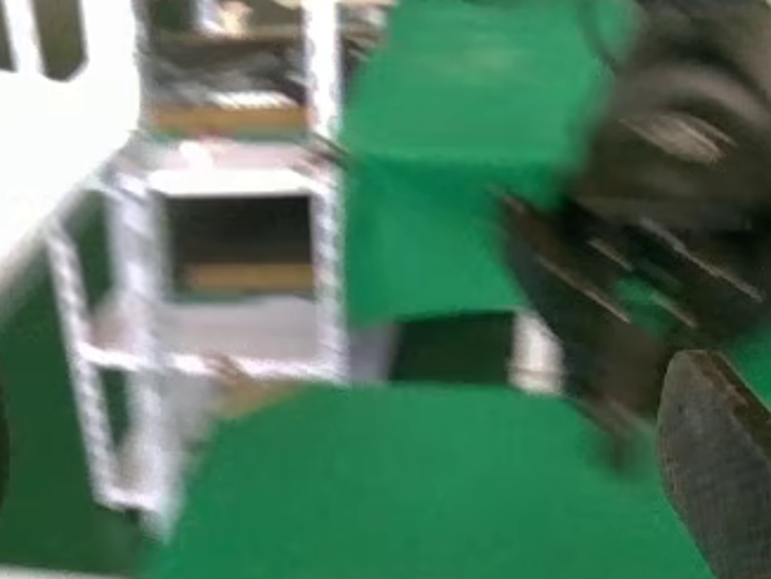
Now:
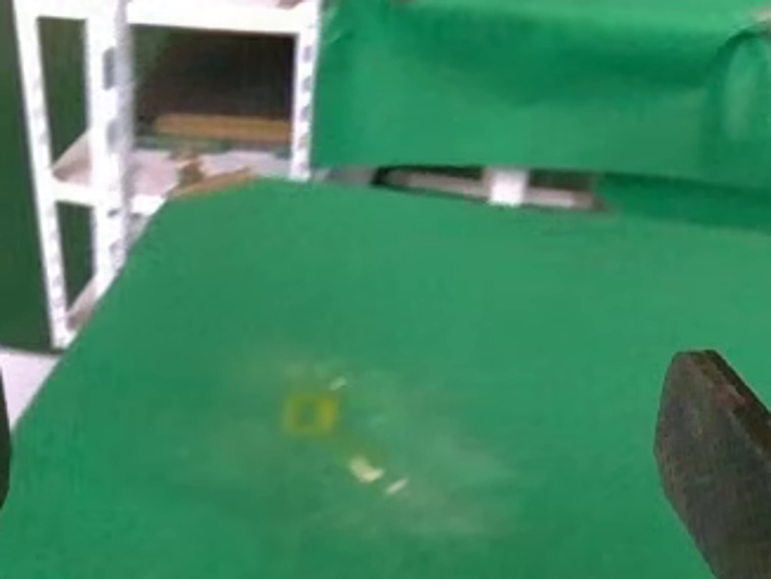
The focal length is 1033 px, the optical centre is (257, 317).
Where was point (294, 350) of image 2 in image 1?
out of view
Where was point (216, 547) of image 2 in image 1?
out of view
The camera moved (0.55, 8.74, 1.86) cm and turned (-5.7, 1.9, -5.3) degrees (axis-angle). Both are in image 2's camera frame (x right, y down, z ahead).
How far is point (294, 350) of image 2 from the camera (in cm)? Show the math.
In image 1: out of view, so can't triangulate
Depth by eye ~ 64.5 cm
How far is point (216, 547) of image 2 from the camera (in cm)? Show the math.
In image 1: out of view, so can't triangulate
Depth by eye ~ 51.3 cm
